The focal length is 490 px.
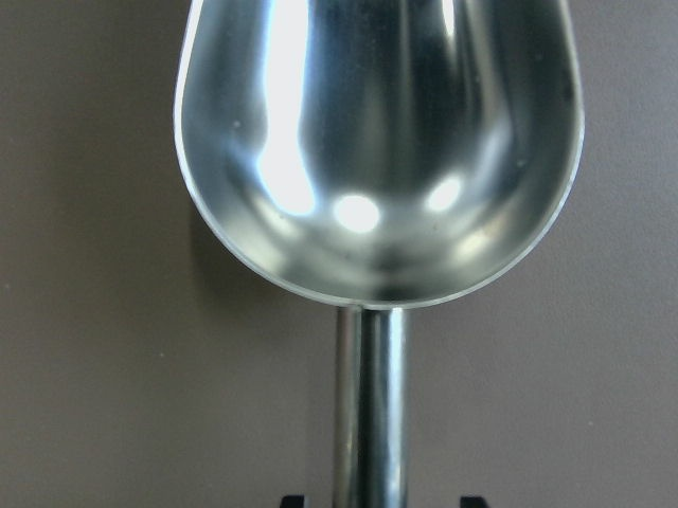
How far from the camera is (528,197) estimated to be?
0.127m

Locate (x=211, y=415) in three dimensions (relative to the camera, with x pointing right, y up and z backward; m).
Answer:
(-0.044, -0.056, -0.169)

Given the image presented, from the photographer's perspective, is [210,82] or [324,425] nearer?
[210,82]

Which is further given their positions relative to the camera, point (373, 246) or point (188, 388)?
point (188, 388)

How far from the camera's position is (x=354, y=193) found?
0.456 ft

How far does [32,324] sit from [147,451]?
0.058 m

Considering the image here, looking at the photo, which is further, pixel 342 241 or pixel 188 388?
pixel 188 388

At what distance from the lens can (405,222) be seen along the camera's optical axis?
0.135 meters

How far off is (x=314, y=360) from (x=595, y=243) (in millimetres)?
102

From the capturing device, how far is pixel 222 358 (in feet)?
0.547

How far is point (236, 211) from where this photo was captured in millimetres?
125

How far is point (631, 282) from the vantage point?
0.542 feet

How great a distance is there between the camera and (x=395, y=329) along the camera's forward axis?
0.120m

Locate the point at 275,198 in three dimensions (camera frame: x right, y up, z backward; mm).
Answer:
(-17, 15, -133)

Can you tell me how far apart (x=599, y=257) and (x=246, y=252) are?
0.119 meters

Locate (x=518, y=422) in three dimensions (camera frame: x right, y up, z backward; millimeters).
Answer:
(62, -59, -171)

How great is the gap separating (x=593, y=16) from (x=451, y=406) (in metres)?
0.136

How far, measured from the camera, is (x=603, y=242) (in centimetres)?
16.4

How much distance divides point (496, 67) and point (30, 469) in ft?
0.659

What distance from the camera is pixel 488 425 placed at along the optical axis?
17.0cm

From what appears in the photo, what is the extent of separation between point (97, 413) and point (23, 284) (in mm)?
50
